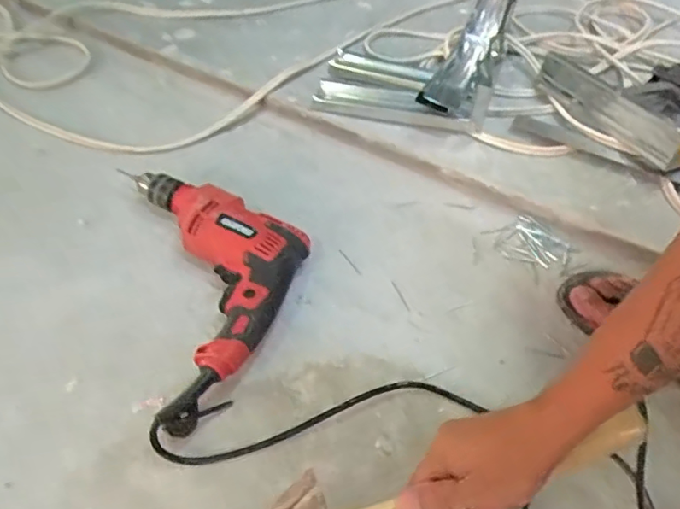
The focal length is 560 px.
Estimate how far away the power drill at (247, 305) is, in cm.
60.6
